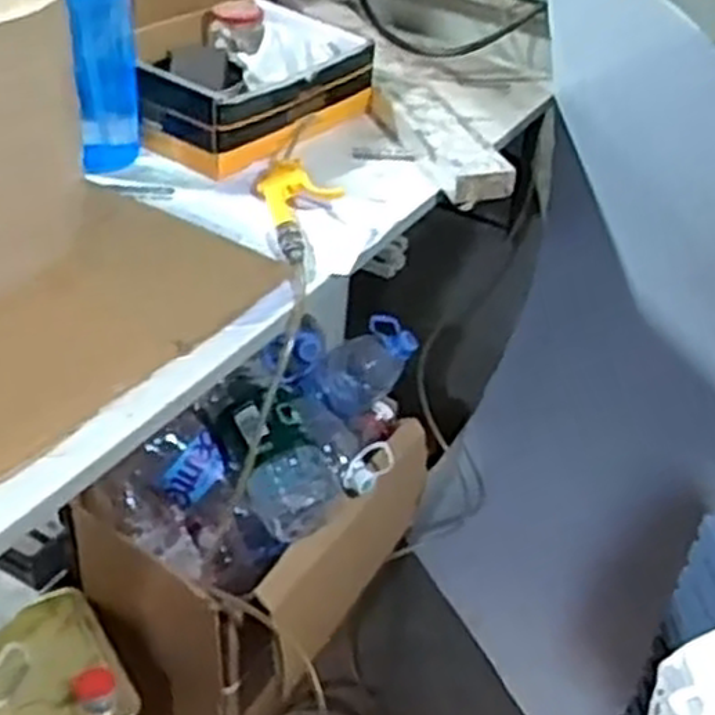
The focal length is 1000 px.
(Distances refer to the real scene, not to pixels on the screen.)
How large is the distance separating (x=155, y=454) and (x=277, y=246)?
38.7 centimetres

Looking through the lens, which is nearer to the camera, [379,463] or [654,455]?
[379,463]

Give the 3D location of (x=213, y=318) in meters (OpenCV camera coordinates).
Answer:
(-0.140, -0.037, 0.986)

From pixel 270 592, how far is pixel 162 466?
22.7cm

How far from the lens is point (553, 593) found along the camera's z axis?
1.799 meters

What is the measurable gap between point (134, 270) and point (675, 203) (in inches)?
29.23

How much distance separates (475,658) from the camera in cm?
168.7

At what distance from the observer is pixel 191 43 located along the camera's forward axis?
1.392m

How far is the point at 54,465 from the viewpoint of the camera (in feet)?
2.609

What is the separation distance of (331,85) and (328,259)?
36.6 cm

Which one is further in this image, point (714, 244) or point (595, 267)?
point (595, 267)

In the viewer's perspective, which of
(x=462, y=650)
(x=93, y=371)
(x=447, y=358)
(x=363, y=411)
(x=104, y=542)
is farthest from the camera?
(x=447, y=358)

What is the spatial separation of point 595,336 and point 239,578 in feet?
2.416

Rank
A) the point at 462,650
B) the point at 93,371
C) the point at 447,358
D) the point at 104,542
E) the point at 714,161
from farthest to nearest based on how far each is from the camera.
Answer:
the point at 447,358 > the point at 462,650 > the point at 104,542 > the point at 714,161 > the point at 93,371

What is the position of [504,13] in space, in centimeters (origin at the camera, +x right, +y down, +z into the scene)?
(23.7, -55.4, 161.8)

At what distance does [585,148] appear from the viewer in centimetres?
152.8

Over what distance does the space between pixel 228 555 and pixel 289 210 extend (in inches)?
17.82

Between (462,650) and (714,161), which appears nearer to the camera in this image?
(714,161)

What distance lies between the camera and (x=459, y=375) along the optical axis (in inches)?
75.47

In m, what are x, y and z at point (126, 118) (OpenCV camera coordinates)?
(-0.271, -0.281, 1.206)

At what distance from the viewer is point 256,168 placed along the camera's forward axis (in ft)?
4.057

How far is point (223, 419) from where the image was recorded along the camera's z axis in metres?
1.311

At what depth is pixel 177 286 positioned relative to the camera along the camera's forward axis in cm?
99.5
